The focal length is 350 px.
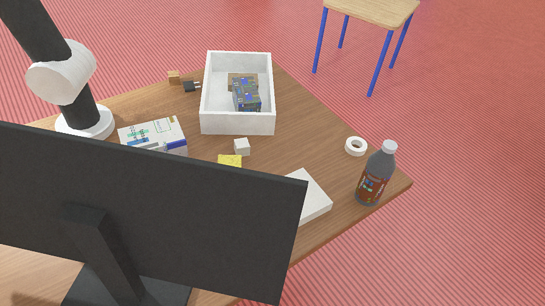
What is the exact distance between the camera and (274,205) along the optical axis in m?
0.388

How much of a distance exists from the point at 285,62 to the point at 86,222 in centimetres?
199.9

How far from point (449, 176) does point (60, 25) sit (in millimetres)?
2613

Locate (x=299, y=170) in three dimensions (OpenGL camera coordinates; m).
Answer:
(0.066, -0.042, -0.867)

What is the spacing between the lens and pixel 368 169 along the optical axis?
773 mm

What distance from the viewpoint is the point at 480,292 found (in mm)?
1355

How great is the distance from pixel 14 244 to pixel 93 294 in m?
0.164

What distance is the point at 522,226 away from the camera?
1.575 m

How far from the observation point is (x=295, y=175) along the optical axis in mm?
854

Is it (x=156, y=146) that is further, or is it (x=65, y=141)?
(x=156, y=146)

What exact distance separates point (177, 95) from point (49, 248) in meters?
0.581

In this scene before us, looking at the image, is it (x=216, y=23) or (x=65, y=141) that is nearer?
(x=65, y=141)

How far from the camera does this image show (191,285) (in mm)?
611

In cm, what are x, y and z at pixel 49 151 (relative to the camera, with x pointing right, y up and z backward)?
(-24.9, 0.2, -39.6)

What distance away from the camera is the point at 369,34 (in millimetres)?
2643

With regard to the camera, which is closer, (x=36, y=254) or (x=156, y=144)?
(x=36, y=254)

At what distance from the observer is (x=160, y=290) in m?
0.670
